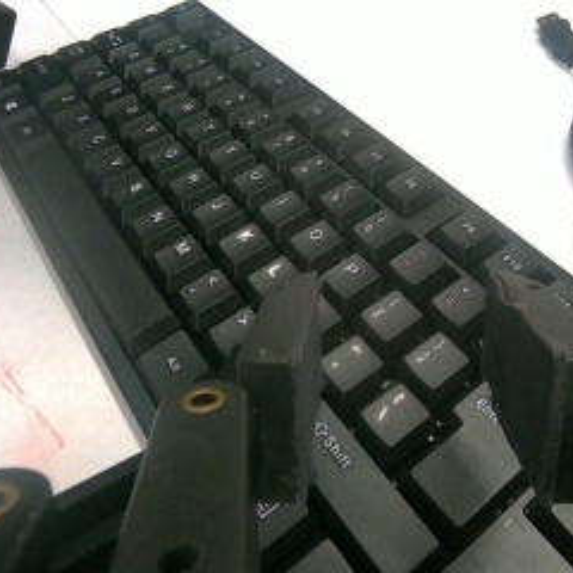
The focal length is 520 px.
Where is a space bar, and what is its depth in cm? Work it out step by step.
Location: (142, 318)
Opposite edges: (73, 260), (116, 234)
Apparent size = √((116 − 73)² + (260 − 234)²) = 50 px
Physical size ≈ 1.6 cm
Depth = focal length × physical size ÷ apparent size = 520 × 1.6 ÷ 50 = 16.6 cm
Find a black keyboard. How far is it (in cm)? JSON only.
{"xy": [204, 182], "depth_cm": 18.9}
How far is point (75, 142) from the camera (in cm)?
20.8
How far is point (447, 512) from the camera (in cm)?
11.9
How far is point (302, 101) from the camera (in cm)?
22.3
